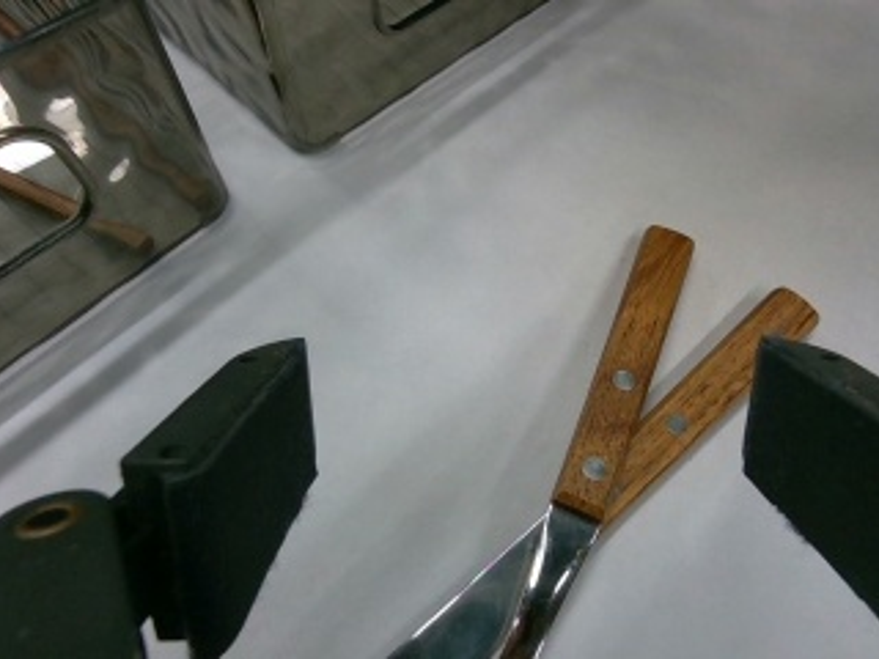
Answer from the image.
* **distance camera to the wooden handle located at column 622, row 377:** 159 millimetres
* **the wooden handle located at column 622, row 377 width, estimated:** 14 millimetres
